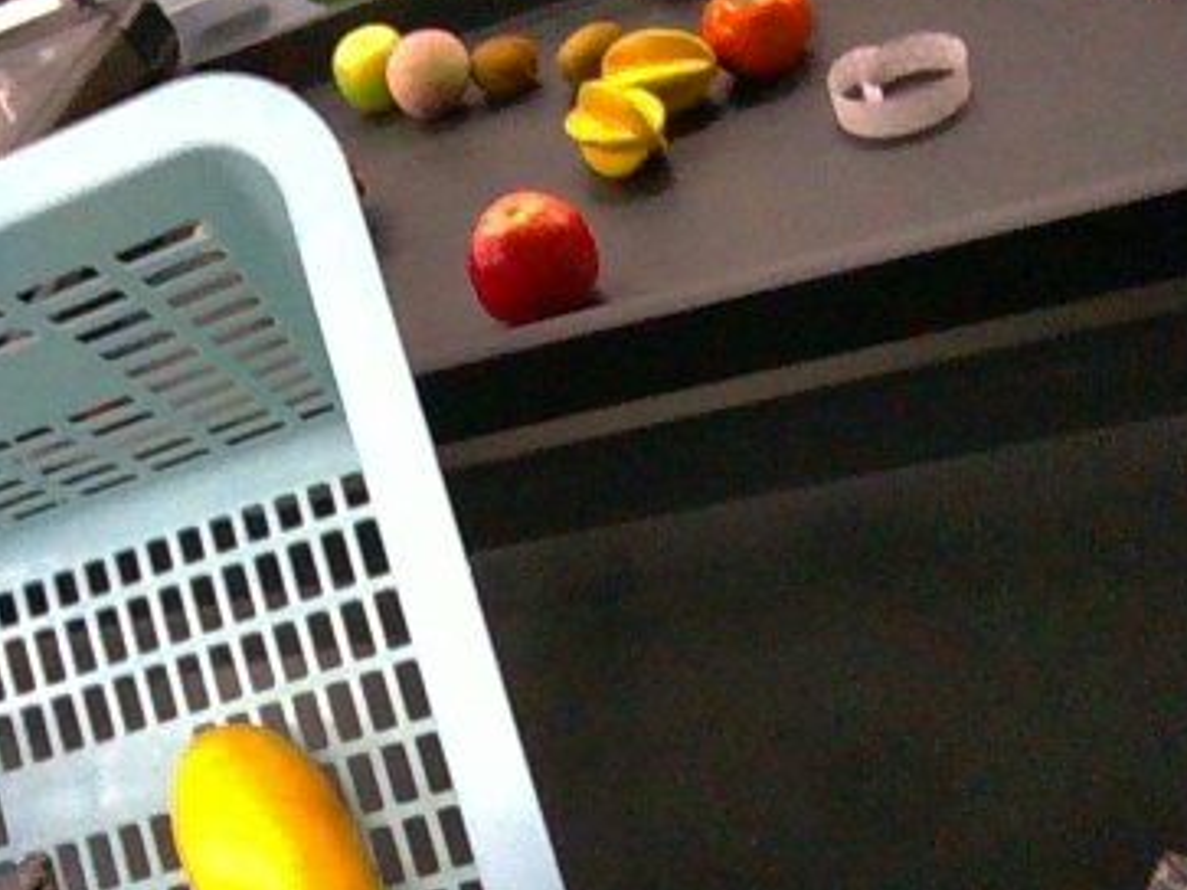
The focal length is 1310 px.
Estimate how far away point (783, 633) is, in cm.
66.0
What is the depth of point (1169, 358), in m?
0.643
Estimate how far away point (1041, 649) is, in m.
0.599
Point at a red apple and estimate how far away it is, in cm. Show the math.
Position in the image: (531, 253)
Edges: (468, 276), (592, 234)
Size in the image = √((592 - 468)² + (276 - 234)²) = 131 px
Physical size ≈ 9.3 cm
Distance = focal length × physical size / size in the image = 1310 × 9.3 / 131 = 93.0 cm
